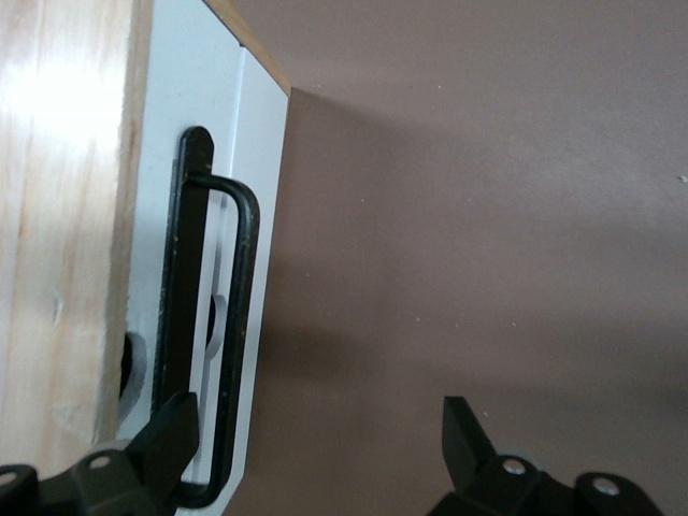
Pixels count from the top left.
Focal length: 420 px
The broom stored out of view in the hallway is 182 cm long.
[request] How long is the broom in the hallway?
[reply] 182 cm
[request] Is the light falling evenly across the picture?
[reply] No, there's a bright glare on the wood at the upper left, while other areas are in shadow.
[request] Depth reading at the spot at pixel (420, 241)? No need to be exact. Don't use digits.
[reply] thirty-four centimetres
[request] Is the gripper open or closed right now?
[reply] The gripper is open, with a wide gap between its two fingers.
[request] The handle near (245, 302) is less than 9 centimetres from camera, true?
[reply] no
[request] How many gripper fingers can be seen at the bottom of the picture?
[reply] Two fingers.
